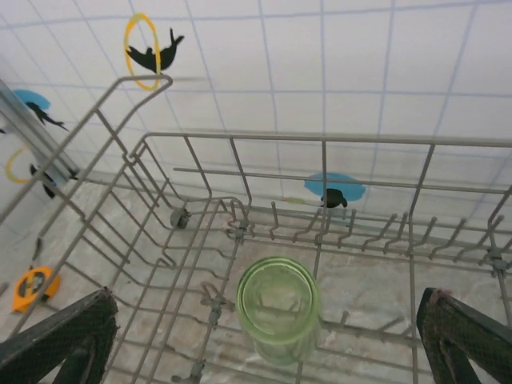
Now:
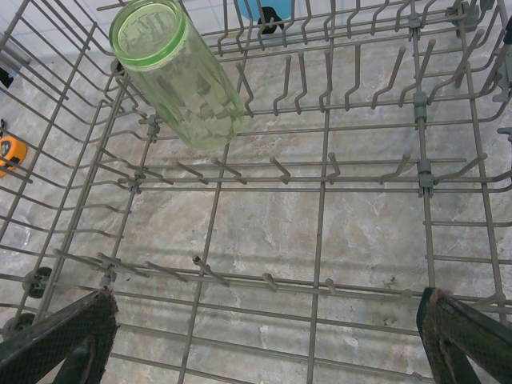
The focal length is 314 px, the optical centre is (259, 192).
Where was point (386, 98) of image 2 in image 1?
hidden
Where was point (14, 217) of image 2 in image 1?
hidden
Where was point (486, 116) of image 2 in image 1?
out of view
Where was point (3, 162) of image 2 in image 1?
[31, 300]
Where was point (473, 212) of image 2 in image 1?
out of view
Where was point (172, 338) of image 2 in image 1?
out of view
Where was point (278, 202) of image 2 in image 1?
out of view
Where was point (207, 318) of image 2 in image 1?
out of view
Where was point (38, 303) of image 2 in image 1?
out of view
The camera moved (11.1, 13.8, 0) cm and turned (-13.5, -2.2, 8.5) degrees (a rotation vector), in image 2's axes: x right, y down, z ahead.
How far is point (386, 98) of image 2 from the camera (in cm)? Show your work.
Same point in image 1: hidden, so can't triangulate
Depth ≈ 35.7 cm
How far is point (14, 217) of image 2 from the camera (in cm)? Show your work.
Same point in image 1: hidden, so can't triangulate
Depth ≈ 45.5 cm
